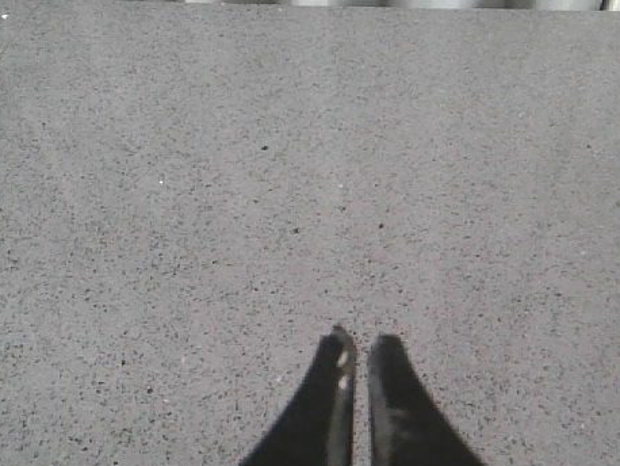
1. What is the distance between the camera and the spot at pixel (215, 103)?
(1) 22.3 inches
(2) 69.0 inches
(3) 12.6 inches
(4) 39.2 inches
1
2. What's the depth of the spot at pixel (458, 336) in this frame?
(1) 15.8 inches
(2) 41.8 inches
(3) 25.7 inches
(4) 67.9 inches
1
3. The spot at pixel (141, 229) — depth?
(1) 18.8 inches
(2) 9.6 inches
1
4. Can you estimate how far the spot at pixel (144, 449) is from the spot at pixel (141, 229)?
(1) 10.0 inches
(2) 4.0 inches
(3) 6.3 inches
3
